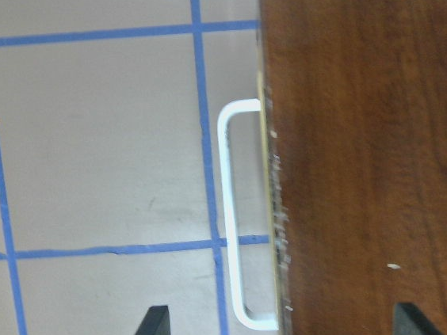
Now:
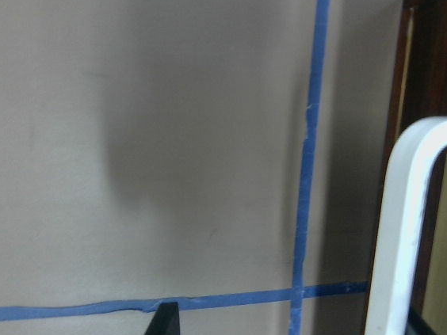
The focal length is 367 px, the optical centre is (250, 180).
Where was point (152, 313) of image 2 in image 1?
[121, 254]
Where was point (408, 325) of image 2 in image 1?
on the gripper
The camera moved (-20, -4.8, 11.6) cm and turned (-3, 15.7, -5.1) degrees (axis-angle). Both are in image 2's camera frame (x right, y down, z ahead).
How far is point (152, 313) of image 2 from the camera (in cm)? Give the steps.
Match in image 1: (121, 254)
Lens distortion: small
Without the rotation = (121, 254) rotated by (3, -15.7, 5.1) degrees = (-12, 226)
Parallax in x = -12 - 152 = -164 px
Pixels from centre = -12 - 250 = -262 px
Depth = (focal length * move right - pixels from centre * move ahead) / parallax = (367 * (-20) - (-262) * 11.6) / (-164) = (-7340 - (-3039.2)) / (-164) = -4300.8 / (-164) = 26.2 cm
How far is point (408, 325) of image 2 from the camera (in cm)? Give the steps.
Match in image 1: it moves with the camera, so can't triangulate
Estimated depth ~ 12.8 cm
